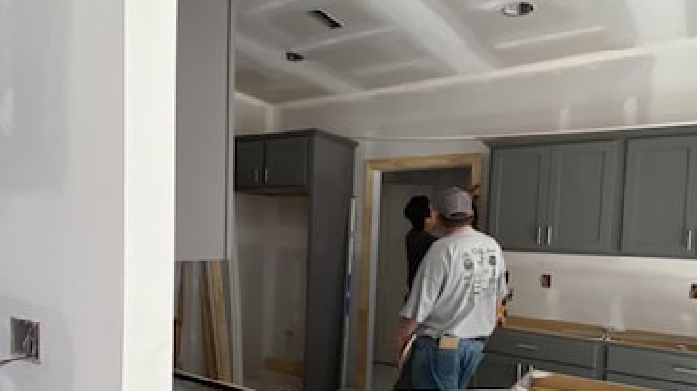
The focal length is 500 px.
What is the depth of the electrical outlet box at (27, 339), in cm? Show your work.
Opposite edges: (25, 319), (25, 360)
Physical span ≈ 10.5 cm
Span in the image = 360 − 319 = 41 px
Depth = focal length × physical span / span in the image = 500 × 10.5 / 41 = 128.0 cm
